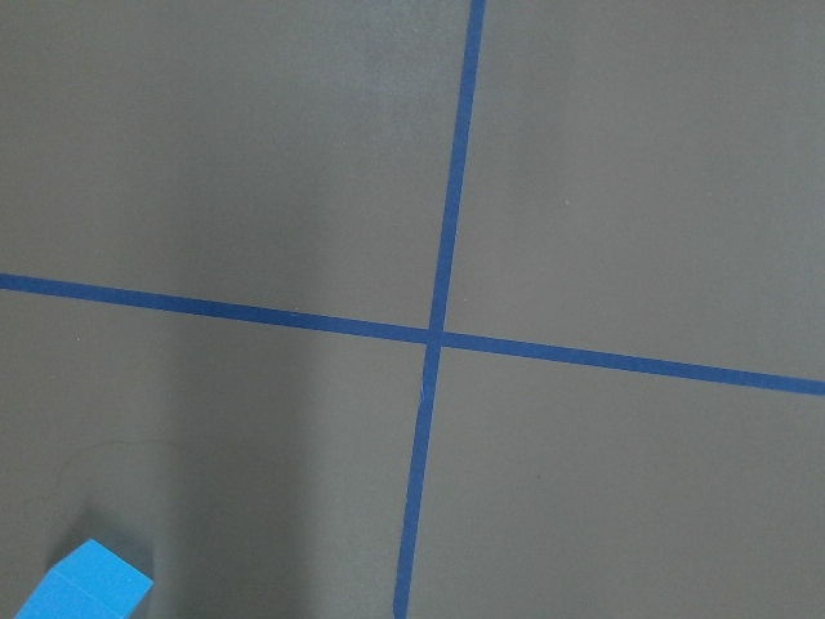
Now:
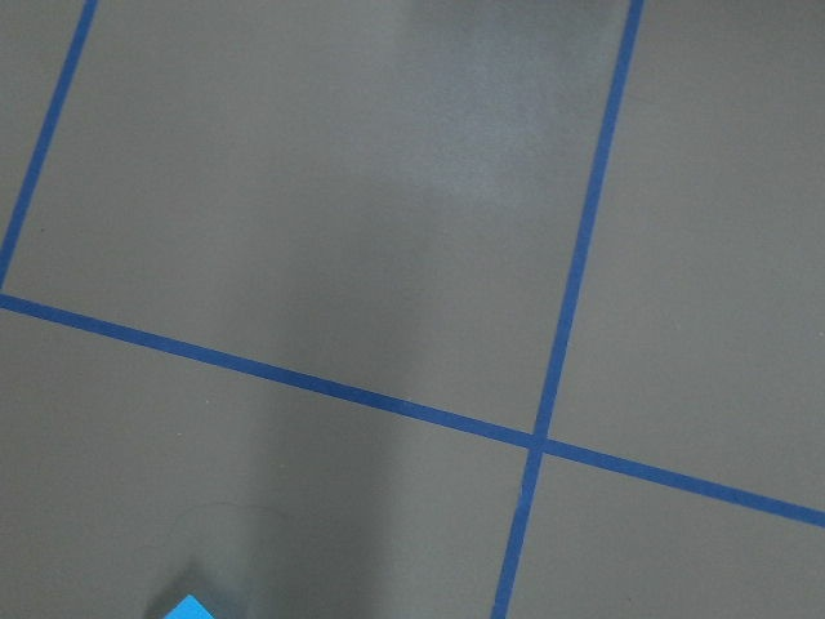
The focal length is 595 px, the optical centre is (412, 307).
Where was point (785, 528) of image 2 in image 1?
[683, 389]
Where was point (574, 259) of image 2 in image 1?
[455, 144]
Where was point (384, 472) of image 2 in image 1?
[281, 386]
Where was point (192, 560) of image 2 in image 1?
[88, 502]
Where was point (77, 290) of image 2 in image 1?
out of view
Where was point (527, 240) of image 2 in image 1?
[404, 128]
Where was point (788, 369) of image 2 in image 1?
[676, 234]
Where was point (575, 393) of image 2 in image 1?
[468, 283]
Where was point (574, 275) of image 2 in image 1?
[456, 160]
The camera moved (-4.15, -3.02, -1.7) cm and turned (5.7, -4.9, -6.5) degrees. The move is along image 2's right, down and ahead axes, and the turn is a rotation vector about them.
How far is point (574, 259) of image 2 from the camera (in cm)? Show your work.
Match in image 1: (455, 144)
Lens distortion: small
Without the rotation = (455, 144) rotated by (-5.7, 4.9, 6.5) degrees = (520, 213)
Shift in x = 520 - 574 = -54 px
Pixels from centre = 520 - 412 = 108 px
Depth = (focal length × move right - pixels from centre × move ahead) / shift = (595 × (-4.15) - 108 × (-1.7)) / (-54) = (-2469.25 - (-183.6)) / (-54) = -2285.65 / (-54) = 42.3 cm
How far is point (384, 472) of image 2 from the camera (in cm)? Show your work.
Match in image 1: (281, 386)
Lens distortion: small
Without the rotation = (281, 386) rotated by (-5.7, 4.9, 6.5) degrees = (320, 433)
Shift in x = 320 - 384 = -64 px
Pixels from centre = 320 - 412 = -92 px
Depth = (focal length × move right - pixels from centre × move ahead) / shift = (595 × (-4.15) - (-92) × (-1.7)) / (-64) = (-2469.25 - 156.4) / (-64) = -2625.65 / (-64) = 41.0 cm
